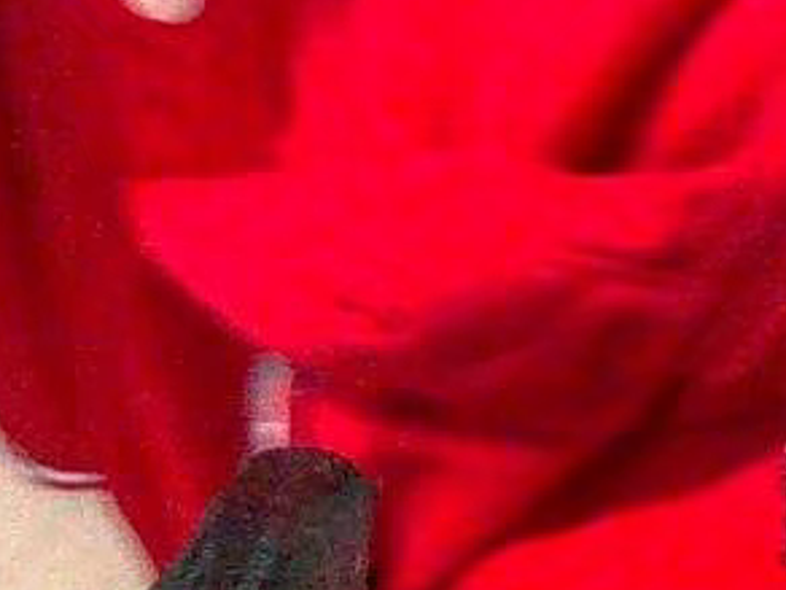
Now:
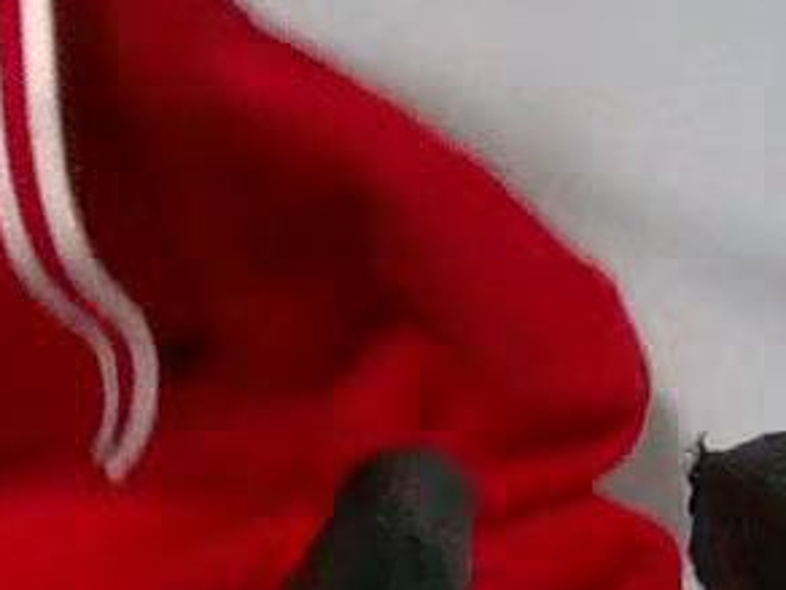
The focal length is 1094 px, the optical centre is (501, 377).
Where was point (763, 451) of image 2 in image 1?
on the gripper
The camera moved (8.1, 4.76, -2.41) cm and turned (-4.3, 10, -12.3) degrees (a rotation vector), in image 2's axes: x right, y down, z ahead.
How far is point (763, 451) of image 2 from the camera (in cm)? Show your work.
Same point in image 1: it moves with the camera, so can't triangulate
Estimated depth ≈ 9.1 cm
